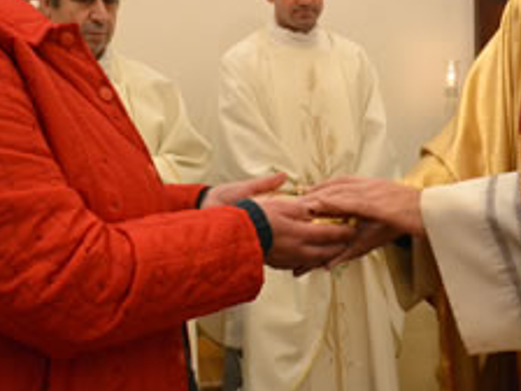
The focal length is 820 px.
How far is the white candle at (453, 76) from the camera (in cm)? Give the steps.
Endpoints: (453, 59), (451, 98)
Real size ~ 18.3 cm
Size in pixels = sqrt((453 - 451)**2 + (98 - 59)**2) = 39 px
Distance = focal length * real size / size in pixels = 820 * 18.3 / 39 = 384.8 cm
